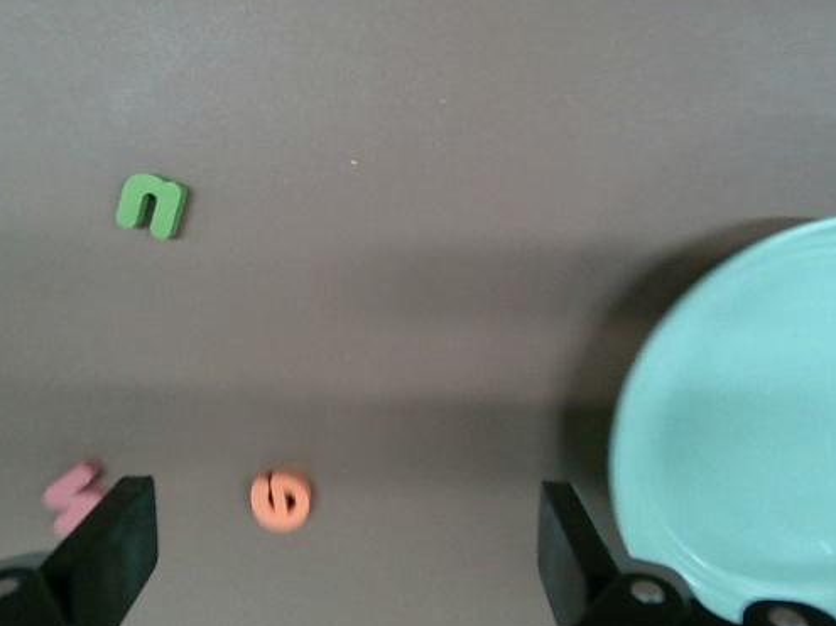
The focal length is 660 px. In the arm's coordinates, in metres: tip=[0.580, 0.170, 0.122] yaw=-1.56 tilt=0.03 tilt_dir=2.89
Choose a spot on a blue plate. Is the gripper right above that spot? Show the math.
Blue plate: pixel (772, 449)
Going straight down, the gripper lands at: (370, 356)
Gap right in the image ≈ 0.177 m
Gap up in the image ≈ -0.044 m
Image right, in the arm's axes = (cos(yaw), sin(yaw)) = (cos(-1.56), sin(-1.56)) = (0.011, -1.000)
Image up, in the arm's axes = (-sin(yaw), cos(yaw)) = (1.000, 0.011)
Move = gap right · image right + gap up · image up = 0.177 · (0.011, -1.000) + (-0.044) · (1.000, 0.011) = (-0.042, -0.177) m
New position = tip + move = (0.580, 0.170) + (-0.042, -0.177) = (0.538, -0.007) m
Distance to move = √((-0.042)² + (-0.177)²) = 0.182 m
Lined up (within 0.02 m)? 0.182 ≥ 0.02, so no
